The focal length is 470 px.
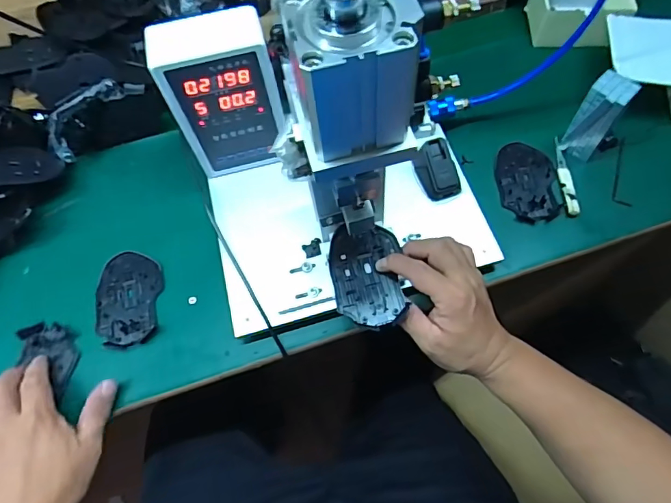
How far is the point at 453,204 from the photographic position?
55.3cm

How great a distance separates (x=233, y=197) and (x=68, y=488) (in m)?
0.33

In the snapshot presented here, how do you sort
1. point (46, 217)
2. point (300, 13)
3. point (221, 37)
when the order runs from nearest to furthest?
point (300, 13), point (221, 37), point (46, 217)

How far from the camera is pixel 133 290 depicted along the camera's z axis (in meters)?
0.55

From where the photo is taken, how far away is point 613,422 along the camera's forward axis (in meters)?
0.42

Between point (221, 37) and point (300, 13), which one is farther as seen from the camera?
point (221, 37)

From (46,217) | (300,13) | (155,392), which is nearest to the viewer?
(300,13)

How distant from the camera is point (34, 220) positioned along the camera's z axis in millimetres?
603

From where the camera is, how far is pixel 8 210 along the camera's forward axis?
0.57 m

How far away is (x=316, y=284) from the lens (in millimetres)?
503

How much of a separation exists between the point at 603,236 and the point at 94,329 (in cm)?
60.4

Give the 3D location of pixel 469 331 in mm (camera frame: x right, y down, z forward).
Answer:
(128, 76, 444)

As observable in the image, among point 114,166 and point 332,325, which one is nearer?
point 332,325

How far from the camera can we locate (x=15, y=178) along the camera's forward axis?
22.00 inches

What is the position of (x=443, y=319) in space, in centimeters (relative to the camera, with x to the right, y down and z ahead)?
(10.4, 6.4, 44.5)

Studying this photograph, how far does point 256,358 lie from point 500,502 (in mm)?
362

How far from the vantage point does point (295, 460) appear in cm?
105.1

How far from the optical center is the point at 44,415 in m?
0.45

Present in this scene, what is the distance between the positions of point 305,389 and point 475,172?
640 mm

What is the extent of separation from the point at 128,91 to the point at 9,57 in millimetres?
228

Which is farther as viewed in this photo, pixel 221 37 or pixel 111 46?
pixel 111 46

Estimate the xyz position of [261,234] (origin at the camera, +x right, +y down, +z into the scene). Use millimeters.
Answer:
(-86, -20, 552)

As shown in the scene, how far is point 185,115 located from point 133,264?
19.4cm
